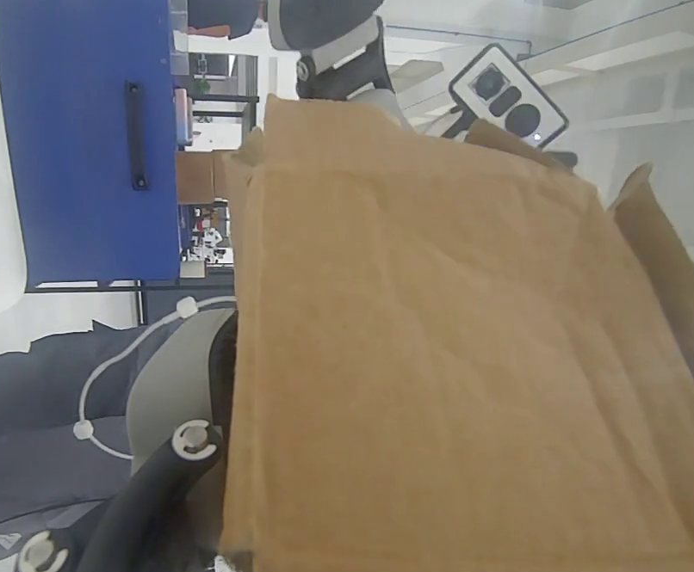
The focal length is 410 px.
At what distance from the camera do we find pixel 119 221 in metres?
0.558

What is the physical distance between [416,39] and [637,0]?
2.328 meters

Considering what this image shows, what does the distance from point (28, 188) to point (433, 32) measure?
6.456m

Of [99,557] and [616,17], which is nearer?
[99,557]

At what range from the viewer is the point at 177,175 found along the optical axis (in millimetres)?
690

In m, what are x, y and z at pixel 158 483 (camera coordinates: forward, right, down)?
(0.068, -0.034, 0.037)

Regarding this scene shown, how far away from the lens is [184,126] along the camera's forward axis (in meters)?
1.045

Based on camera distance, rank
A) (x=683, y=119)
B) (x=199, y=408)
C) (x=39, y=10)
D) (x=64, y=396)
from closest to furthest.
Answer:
(x=199, y=408), (x=39, y=10), (x=64, y=396), (x=683, y=119)

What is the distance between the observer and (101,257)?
54.9cm

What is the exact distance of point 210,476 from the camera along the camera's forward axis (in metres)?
0.074

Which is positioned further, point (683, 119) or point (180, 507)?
point (683, 119)

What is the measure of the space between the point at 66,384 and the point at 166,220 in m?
0.372

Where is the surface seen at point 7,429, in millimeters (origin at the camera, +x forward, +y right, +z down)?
(572, -579, 240)

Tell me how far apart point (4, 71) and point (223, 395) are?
627mm

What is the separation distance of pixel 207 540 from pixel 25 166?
60.6 centimetres

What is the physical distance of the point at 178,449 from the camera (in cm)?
7.5

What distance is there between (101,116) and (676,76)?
573.3 cm

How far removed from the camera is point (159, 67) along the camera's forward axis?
0.563m

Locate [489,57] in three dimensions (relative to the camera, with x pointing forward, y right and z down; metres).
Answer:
(0.273, 0.079, -0.130)

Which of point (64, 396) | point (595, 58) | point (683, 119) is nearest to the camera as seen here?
point (64, 396)

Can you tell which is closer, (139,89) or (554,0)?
(139,89)

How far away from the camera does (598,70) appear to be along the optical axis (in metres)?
5.611

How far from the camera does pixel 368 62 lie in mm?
216
